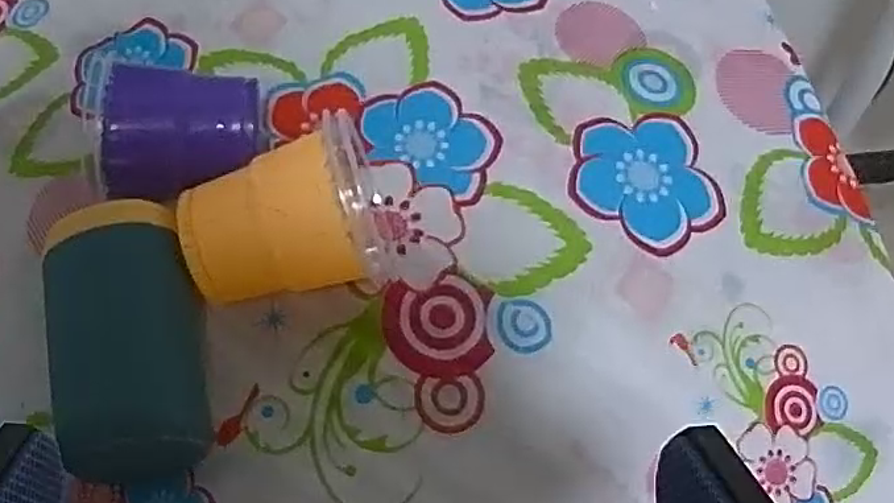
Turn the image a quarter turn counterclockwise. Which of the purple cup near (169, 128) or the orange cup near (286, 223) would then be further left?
The purple cup

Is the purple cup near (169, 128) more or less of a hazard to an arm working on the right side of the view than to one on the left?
Less

